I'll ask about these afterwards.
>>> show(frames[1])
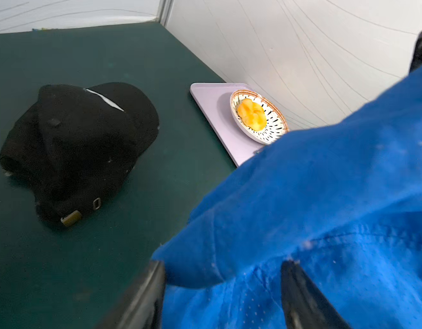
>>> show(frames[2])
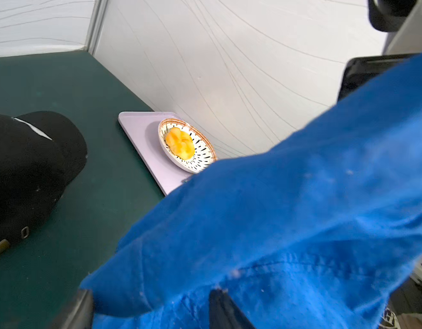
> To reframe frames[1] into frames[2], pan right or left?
Right
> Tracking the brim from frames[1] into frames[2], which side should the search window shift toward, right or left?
Left
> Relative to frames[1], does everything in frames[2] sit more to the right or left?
Left
